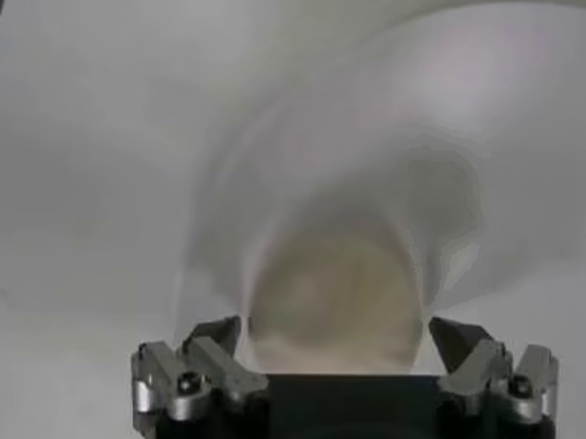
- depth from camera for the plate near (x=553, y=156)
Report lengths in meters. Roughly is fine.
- It's roughly 0.23 meters from the lens.
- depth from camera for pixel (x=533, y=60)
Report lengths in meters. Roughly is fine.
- It's roughly 0.23 meters from the lens.
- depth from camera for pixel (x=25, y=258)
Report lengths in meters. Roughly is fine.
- It's roughly 0.26 meters from the lens.
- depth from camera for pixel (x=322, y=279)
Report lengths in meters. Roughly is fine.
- It's roughly 0.25 meters from the lens.
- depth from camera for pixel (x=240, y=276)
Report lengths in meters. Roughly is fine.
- It's roughly 0.24 meters from the lens.
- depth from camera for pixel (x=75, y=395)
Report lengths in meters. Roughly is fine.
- It's roughly 0.25 meters from the lens.
